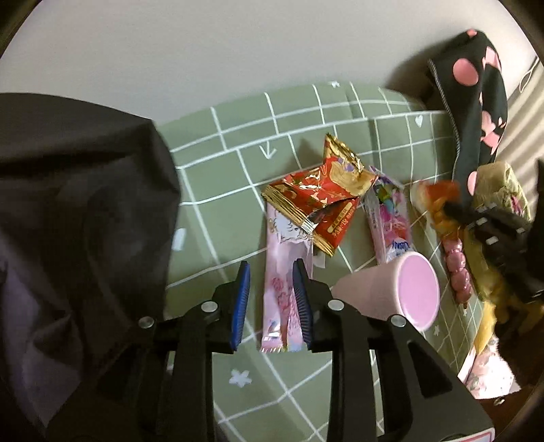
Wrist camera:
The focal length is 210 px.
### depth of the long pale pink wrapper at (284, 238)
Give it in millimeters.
~145 mm

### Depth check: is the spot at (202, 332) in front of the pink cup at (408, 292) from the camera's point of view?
yes

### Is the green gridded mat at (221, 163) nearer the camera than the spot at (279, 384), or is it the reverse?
the spot at (279, 384)

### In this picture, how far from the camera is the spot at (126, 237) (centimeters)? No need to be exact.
~11 cm

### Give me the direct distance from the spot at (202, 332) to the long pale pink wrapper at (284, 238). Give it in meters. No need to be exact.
~0.09 m

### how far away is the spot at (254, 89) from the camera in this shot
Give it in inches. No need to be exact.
~6 in

